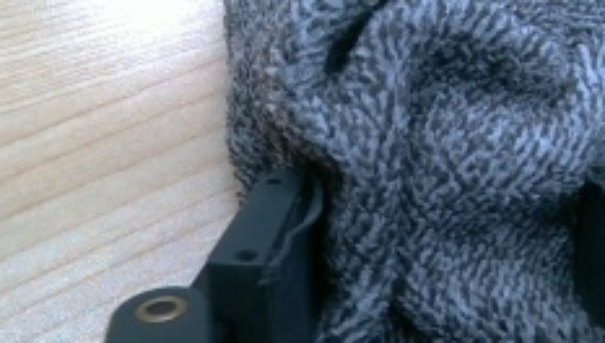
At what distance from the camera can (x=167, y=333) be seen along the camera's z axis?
0.205 feet

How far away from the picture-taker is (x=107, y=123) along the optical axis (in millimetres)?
128

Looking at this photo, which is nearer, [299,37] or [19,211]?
[299,37]

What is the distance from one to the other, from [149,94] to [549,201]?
0.292 ft

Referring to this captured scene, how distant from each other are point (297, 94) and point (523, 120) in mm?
36

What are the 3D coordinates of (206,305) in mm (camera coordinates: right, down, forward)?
(-11, 16, 67)

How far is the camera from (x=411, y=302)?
3.40 inches

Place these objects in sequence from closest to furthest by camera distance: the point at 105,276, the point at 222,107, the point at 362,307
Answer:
the point at 362,307 → the point at 105,276 → the point at 222,107

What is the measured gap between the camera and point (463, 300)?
0.084m

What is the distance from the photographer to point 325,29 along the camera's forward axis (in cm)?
8.7

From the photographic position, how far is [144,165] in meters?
0.123

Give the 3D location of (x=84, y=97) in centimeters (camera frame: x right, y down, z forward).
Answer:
(-4.6, -1.6, 13.2)

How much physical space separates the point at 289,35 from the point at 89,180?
57 mm

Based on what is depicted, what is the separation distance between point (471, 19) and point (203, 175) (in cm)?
6.3

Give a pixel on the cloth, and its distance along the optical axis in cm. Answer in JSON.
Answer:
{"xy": [455, 58], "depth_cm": 8.8}

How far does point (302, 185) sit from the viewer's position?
0.286 ft

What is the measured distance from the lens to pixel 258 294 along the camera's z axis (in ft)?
0.219

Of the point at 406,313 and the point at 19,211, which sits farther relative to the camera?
the point at 19,211
